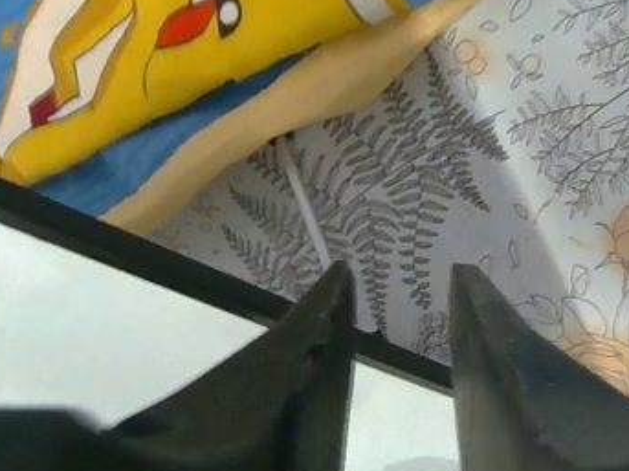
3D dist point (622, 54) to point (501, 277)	0.085 meters
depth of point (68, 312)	0.169 meters
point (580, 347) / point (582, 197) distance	0.050 meters
